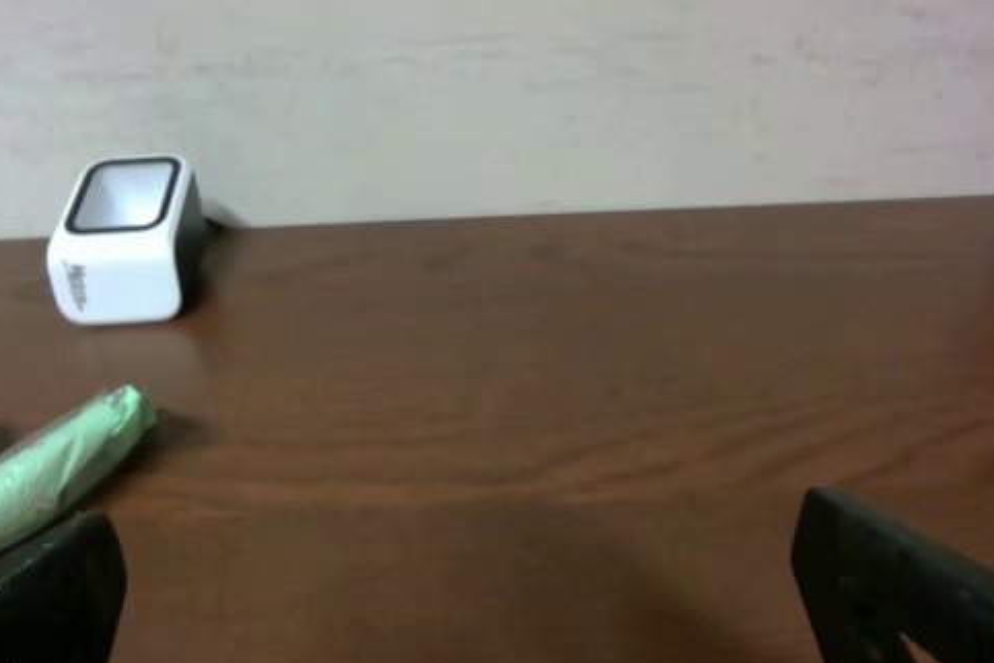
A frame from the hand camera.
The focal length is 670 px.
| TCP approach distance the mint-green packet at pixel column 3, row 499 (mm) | 156 |
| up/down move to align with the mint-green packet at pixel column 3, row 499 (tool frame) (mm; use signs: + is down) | +120 |
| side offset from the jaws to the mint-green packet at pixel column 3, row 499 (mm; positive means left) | +192 |
